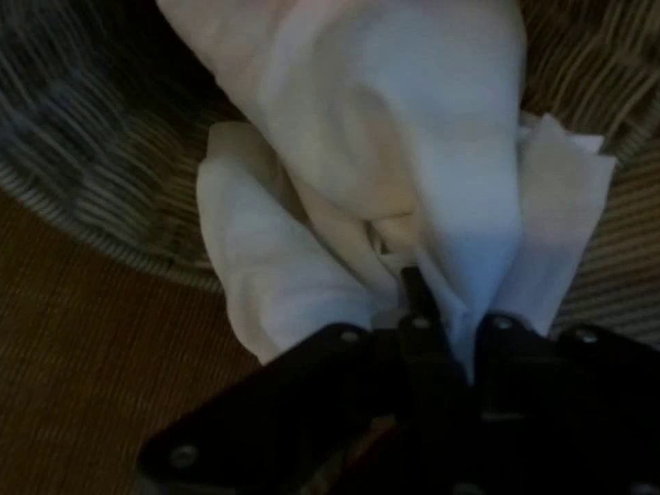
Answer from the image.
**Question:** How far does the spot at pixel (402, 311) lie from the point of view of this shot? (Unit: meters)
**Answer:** 0.154 m

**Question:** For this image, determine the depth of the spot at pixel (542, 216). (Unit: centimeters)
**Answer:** 16.2 cm

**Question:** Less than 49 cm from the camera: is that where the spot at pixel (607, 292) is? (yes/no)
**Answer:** yes

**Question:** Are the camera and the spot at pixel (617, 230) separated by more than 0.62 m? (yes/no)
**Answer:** no

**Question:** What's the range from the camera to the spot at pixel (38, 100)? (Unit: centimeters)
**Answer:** 24.6 cm

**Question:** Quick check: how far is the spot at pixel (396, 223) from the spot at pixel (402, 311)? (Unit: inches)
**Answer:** 1.1 in

